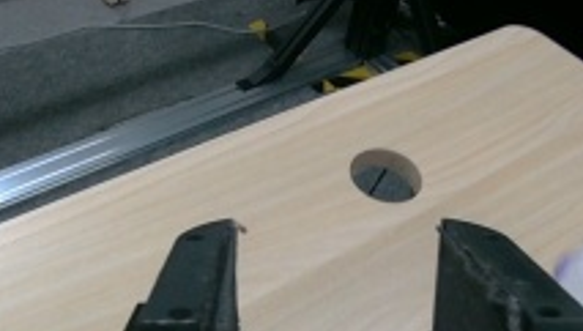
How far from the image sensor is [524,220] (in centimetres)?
38.7

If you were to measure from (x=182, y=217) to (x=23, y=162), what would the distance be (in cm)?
91.4

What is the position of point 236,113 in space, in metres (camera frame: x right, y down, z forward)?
(-0.123, -0.114, 1.362)

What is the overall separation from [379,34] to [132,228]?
1252 mm

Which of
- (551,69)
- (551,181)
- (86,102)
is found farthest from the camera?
(86,102)

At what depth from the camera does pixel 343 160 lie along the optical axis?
405 mm

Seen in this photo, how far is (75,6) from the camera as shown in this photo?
158.4cm

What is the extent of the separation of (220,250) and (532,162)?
0.382 meters

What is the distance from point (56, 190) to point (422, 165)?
0.911 meters

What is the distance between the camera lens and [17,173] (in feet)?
3.727

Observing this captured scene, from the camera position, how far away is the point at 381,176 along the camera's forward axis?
16.37 inches

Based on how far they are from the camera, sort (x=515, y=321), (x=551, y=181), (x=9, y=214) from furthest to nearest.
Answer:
(x=9, y=214) → (x=551, y=181) → (x=515, y=321)

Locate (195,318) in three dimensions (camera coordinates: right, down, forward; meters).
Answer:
(-0.012, 0.019, 0.071)

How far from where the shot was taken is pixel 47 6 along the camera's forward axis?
5.146 feet

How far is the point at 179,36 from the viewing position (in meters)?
1.549

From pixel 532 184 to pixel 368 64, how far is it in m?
1.133

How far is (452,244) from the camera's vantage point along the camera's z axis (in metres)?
0.093

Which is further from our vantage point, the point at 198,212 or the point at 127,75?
the point at 127,75

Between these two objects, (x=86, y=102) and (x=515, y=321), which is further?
(x=86, y=102)

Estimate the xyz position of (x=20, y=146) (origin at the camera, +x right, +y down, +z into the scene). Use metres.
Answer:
(-0.555, -0.037, 1.225)

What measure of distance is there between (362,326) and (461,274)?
0.241m

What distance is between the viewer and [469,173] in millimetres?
411

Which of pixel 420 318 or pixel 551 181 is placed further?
pixel 551 181
